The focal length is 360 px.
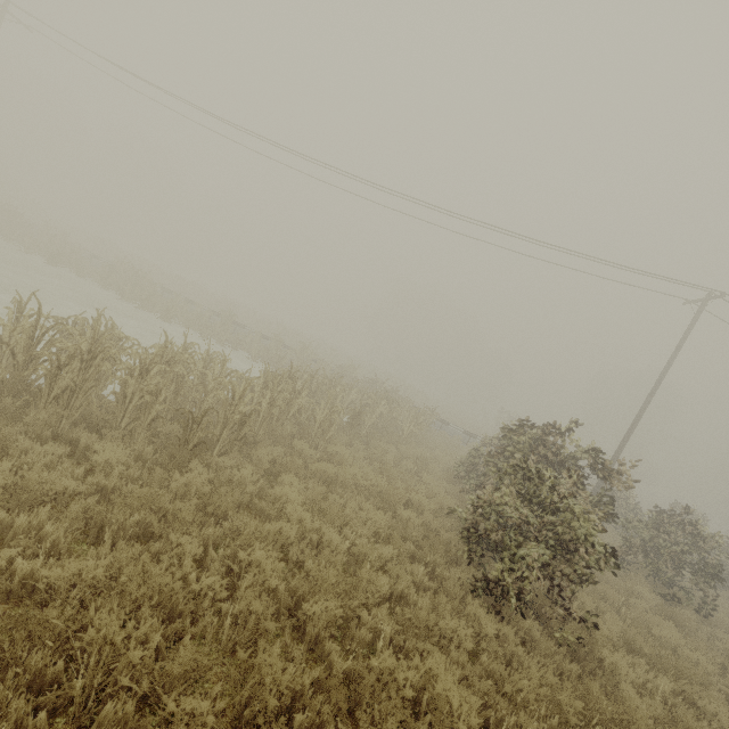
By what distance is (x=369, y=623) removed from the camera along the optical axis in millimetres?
4789

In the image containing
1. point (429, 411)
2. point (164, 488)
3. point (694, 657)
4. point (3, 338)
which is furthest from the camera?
point (429, 411)

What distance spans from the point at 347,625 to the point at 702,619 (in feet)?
40.5

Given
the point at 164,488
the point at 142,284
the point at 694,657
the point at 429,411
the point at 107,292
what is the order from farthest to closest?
the point at 142,284, the point at 107,292, the point at 429,411, the point at 694,657, the point at 164,488

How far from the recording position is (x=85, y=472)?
5.45 m

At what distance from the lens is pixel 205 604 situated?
3.88 meters

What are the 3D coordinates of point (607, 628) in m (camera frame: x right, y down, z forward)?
(5.06, 5.49, 7.59)

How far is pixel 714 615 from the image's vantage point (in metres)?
11.0

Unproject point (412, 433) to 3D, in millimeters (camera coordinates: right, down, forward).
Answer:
(2026, 2885, 15258)

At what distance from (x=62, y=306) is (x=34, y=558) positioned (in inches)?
648

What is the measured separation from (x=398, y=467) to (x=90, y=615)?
9.76 meters

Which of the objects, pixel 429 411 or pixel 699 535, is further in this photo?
pixel 429 411

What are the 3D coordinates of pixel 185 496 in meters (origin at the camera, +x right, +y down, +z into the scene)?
(-2.91, 2.13, 5.90)

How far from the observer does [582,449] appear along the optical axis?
9.32m

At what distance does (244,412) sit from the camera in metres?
7.41

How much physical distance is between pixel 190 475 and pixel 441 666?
4.02 meters

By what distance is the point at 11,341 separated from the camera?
6719 mm

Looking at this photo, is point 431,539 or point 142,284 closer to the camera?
point 431,539

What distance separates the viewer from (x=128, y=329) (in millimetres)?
17359
